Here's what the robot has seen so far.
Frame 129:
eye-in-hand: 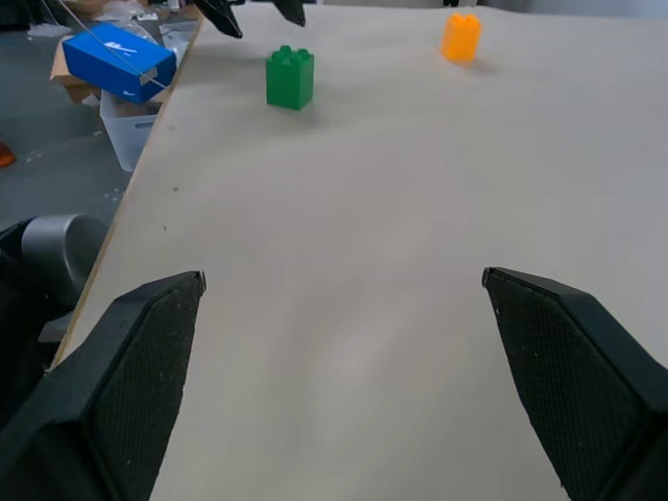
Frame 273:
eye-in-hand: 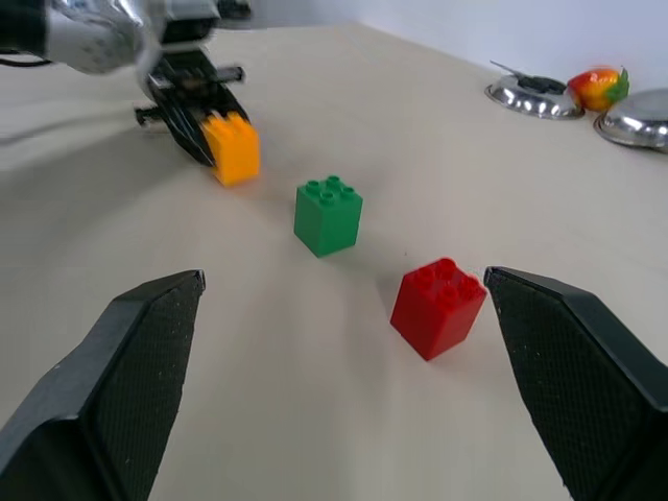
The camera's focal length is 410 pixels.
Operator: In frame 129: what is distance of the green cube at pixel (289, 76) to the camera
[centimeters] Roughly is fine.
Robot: 33 cm
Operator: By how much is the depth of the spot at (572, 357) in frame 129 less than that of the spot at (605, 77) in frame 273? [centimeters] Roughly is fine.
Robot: 49 cm
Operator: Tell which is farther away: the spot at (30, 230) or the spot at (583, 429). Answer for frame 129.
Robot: The spot at (30, 230)
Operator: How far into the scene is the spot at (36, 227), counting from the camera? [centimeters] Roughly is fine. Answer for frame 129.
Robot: 37 cm
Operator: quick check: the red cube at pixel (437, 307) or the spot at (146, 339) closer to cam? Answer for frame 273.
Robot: The spot at (146, 339)
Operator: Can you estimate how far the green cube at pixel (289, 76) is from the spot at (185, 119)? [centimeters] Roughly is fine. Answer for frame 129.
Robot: 9 cm
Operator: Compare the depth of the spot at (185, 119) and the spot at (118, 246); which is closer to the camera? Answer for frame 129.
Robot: The spot at (118, 246)
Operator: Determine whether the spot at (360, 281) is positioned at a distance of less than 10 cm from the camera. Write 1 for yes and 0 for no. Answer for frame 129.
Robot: 0
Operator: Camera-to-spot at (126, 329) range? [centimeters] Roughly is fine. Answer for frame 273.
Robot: 7 cm
